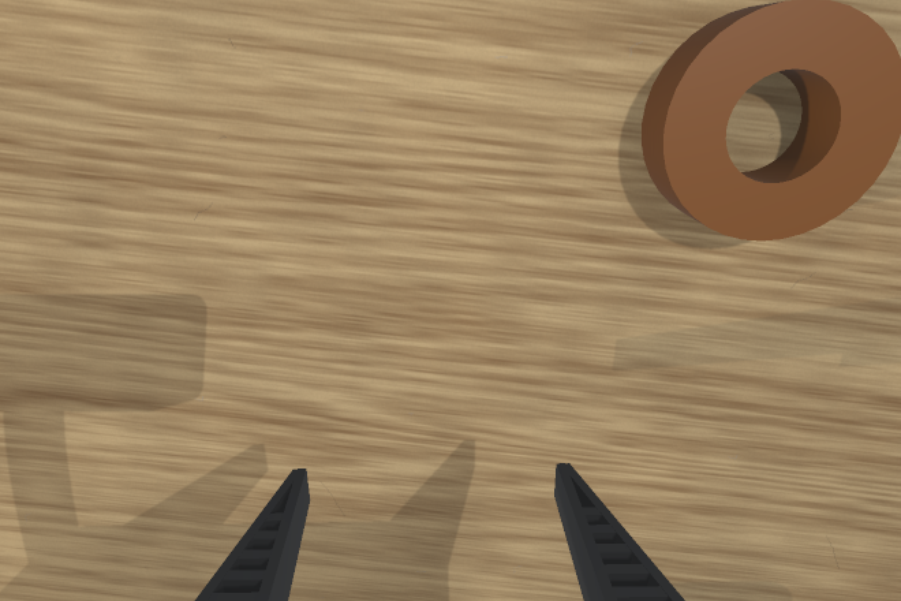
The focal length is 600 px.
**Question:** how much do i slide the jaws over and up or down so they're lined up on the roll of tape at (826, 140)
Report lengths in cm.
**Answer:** Move 11.6 cm right and 9.3 cm up.

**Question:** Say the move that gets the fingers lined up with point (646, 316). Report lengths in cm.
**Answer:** 7.8 cm right and 2.9 cm up.

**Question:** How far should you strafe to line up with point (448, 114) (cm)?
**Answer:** Estimate: 0.5 cm right.

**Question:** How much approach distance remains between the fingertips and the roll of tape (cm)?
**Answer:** 4.0 cm forward.

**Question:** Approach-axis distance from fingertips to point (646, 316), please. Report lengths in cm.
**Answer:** About 5.4 cm, forward only.

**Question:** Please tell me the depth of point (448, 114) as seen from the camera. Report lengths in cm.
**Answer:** Roughly 19.2 cm from the viewpoint.

